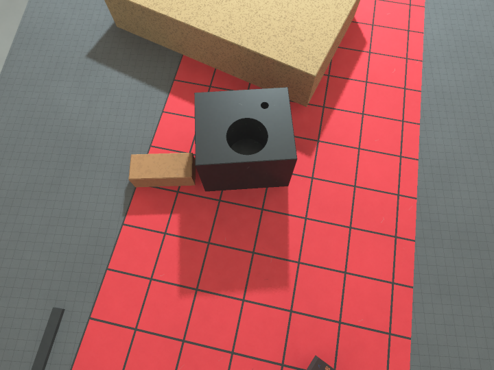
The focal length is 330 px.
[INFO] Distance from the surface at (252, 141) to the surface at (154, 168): 4in
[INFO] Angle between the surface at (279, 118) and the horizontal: 0°
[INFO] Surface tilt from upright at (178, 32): 0°
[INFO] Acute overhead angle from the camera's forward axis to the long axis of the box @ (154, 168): 89°
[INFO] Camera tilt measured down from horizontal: 70°
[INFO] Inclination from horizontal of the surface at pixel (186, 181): 89°
